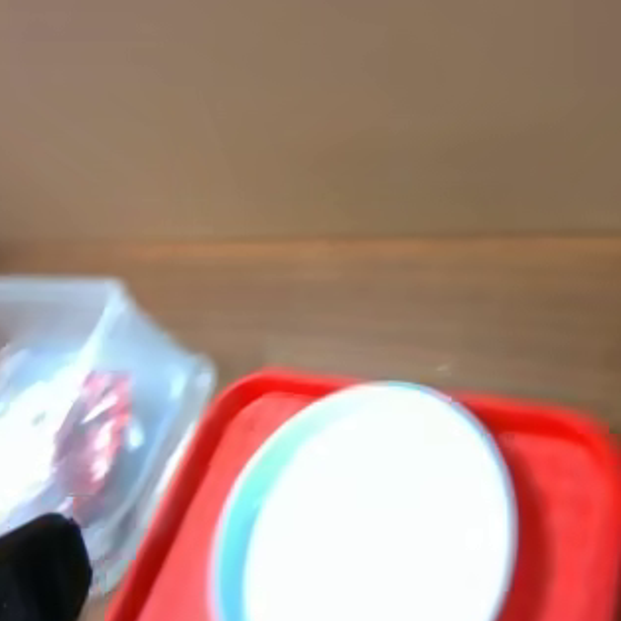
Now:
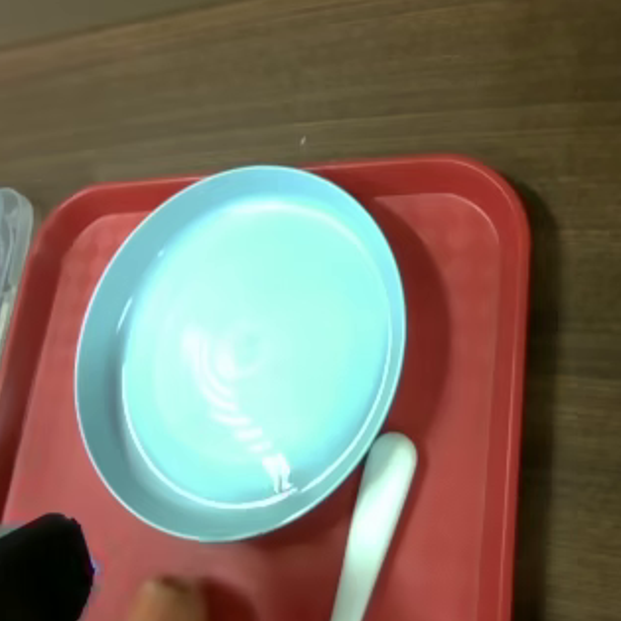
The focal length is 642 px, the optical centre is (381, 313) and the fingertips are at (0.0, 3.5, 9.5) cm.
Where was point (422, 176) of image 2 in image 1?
[547, 425]
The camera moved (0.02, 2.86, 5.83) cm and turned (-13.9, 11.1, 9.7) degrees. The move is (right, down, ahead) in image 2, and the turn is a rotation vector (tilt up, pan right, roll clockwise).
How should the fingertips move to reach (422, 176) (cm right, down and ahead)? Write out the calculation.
Same point in image 1: (547, 425)
Lens distortion: small
Without the rotation = (547, 425) rotated by (13.9, -11.1, -9.7) degrees = (421, 249)
Disparity in y = 249 - 176 = 73 px
Pixels from centre = 249 - 313 = -64 px
Depth = (focal length * move down - pixels from centre * move ahead) / disparity = (642 * 2.86 - (-64) * 5.83) / 73 = (1836.12 - (-373.12)) / 73 = 2209.24 / 73 = 30.3 cm
Right of the camera = (x - centre x) * depth / focal length = (422 - 381) * 30.3 / 642 = 1.9 cm
Down from the camera = (y - centre y) * depth / focal length = (176 - 313) * 30.3 / 642 = -6.5 cm
From the fingertips = (right, down, depth) - fingertips = (1.9, -6.5, 30.3) - (0.0, 3.5, 9.5) = (1.9, -10.0, 20.8) cm
Between the fingers? no
